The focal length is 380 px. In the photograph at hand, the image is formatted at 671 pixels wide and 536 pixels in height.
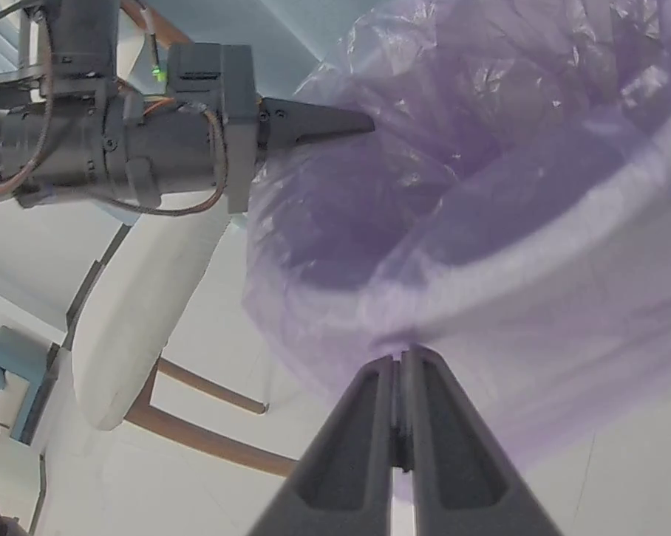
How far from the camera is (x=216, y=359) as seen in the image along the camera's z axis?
114.9cm

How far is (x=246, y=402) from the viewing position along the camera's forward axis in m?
0.871

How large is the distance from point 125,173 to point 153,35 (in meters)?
0.308

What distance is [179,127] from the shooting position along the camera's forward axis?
17.9 centimetres

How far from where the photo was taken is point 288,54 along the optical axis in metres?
0.505

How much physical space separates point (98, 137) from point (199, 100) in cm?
5.5

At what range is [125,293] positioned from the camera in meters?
0.393

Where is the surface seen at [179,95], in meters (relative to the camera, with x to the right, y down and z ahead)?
(-0.084, -0.084, 0.180)

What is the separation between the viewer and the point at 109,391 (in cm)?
36.5

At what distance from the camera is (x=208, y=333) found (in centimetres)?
126.8

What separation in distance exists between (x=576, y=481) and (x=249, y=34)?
740 millimetres

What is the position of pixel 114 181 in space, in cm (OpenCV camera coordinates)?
(-11.5, -3.8, 18.3)

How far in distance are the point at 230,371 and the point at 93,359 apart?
2.407 ft

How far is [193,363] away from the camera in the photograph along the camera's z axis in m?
1.228

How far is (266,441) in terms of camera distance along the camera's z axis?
0.855m

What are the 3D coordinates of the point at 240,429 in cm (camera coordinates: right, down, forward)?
(-23.1, 39.0, 92.5)
